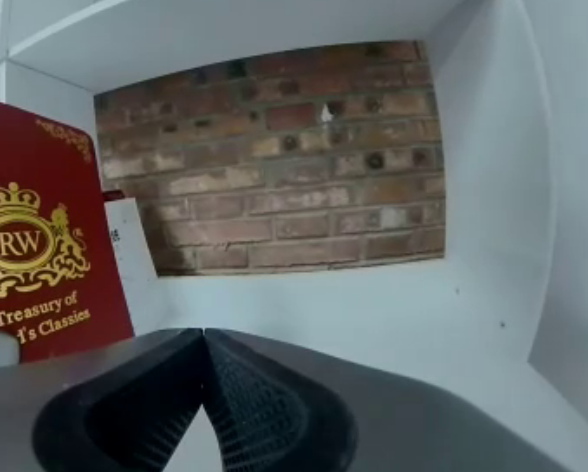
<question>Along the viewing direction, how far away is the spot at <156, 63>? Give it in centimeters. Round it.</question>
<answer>37 centimetres.</answer>
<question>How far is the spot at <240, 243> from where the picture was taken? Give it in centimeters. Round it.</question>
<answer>58 centimetres.</answer>
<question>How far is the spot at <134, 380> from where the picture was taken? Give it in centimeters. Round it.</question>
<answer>6 centimetres.</answer>
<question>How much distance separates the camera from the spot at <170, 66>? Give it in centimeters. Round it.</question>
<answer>39 centimetres.</answer>
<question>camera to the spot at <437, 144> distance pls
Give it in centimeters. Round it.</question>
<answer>56 centimetres.</answer>
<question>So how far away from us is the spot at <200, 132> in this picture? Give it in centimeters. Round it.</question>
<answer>52 centimetres.</answer>
